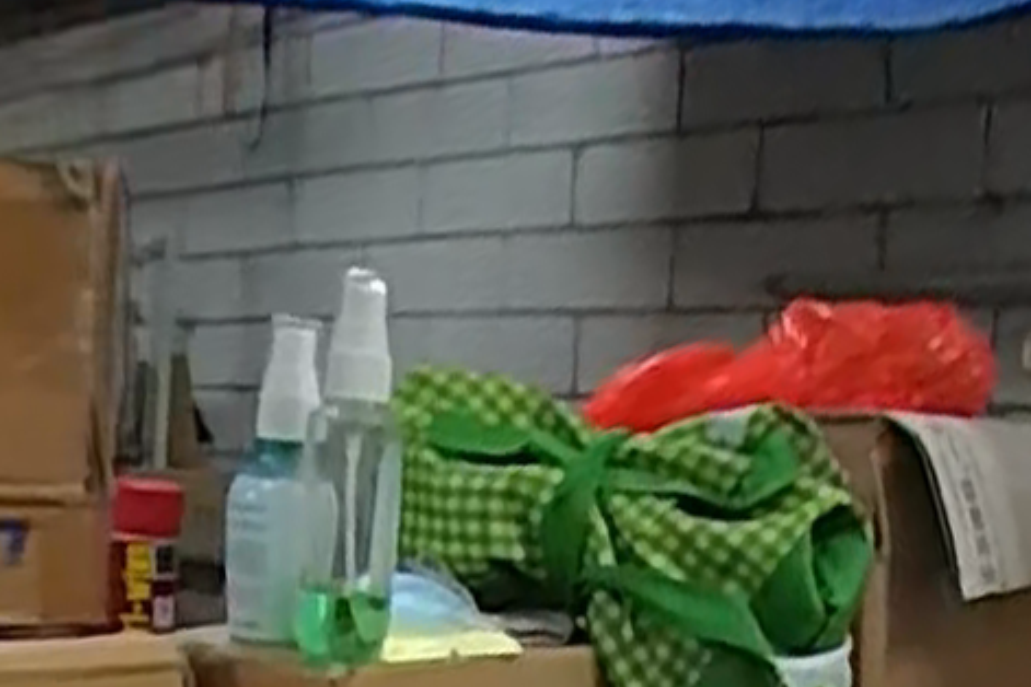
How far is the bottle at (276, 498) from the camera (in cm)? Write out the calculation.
Edges: (288, 315), (251, 644)
Physical size ≈ 12.3 cm
Size in pixels = √((288 − 251)² + (644 − 315)²) = 331 px
Focal length ≈ 1700 px
Distance from the camera = focal length × physical size ÷ size in pixels = 1700 × 12.3 ÷ 331 = 63.2 cm
